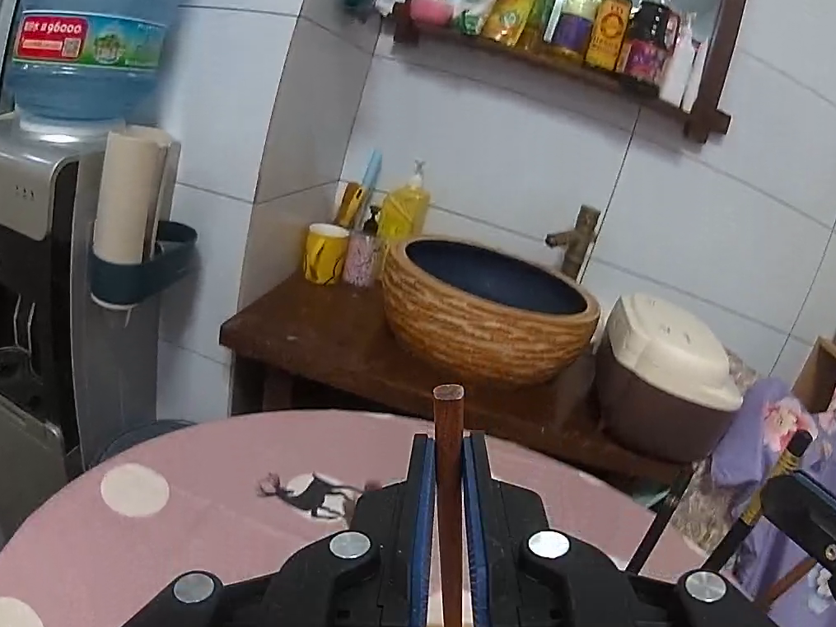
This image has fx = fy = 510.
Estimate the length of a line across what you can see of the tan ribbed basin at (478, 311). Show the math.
Actual size: about 33.7 cm
Edges: (382, 279), (581, 352)
Size in pixels = sqrt((581 - 382)^2 + (352 - 279)^2) = 212 px
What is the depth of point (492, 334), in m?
0.721
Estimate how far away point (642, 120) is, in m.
0.979
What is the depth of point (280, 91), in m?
0.674
